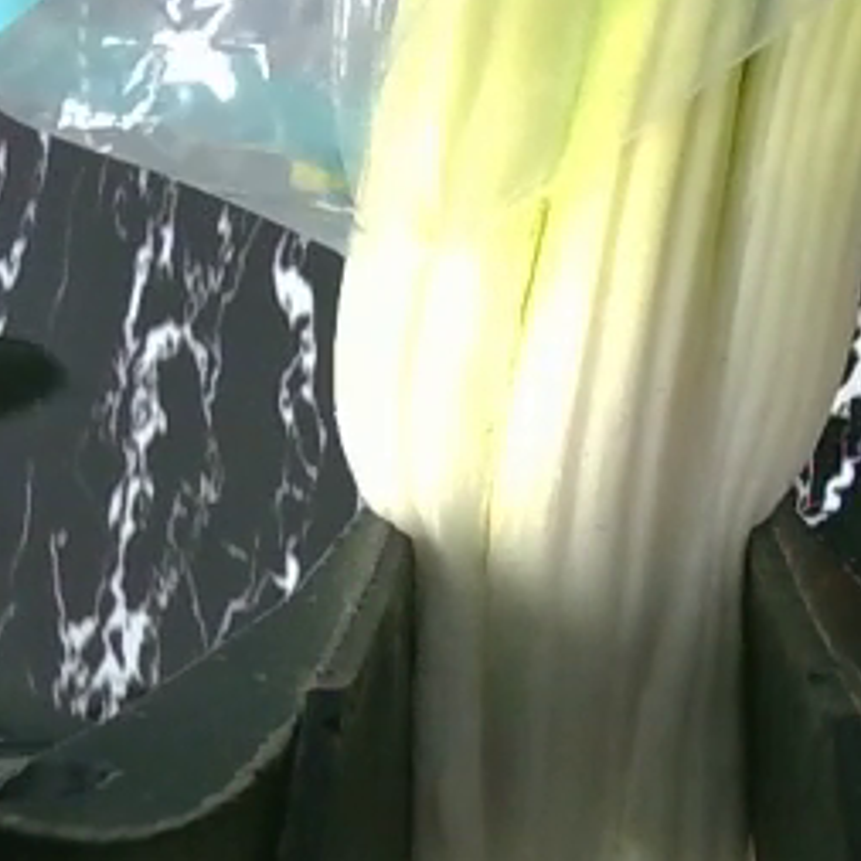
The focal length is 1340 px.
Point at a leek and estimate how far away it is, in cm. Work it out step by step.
Location: (600, 294)
Edges: (356, 242), (843, 356)
Size in the image = sqrt((843 - 356)**2 + (356 - 242)**2) = 500 px
True size ~ 4.8 cm
Depth = focal length * true size / size in the image = 1340 * 4.8 / 500 = 12.9 cm
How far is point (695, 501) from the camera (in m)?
0.123
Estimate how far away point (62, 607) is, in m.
0.543
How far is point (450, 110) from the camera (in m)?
0.118
